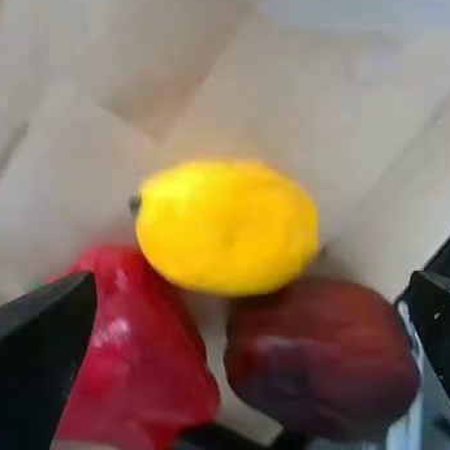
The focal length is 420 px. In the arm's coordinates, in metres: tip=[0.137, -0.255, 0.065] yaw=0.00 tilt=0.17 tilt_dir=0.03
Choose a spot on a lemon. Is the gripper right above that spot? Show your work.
Lemon: pixel (226, 226)
Spot straight below the gripper: (229, 238)
Offset right in the image ≈ 0.000 m
Offset up in the image ≈ 0.004 m
Image right, in the arm's axes = (cos(yaw), sin(yaw)) = (cos(0.00), sin(0.00)) = (1.000, 0.000)
Image up, in the arm's axes = (-sin(yaw), cos(yaw)) = (0.000, 1.000)
Move = offset right × image right + offset up × image up = 0.000 × (1.000, 0.000) + 0.004 × (0.000, 1.000) = (0.000, 0.004) m
Goal = tip + move = (0.137, -0.255) + (0.000, 0.004) = (0.137, -0.251) m
Distance to move = √(0.000² + 0.004²) = 0.004 m
Lined up (within 0.02 m)? 0.004 < 0.02, so yes
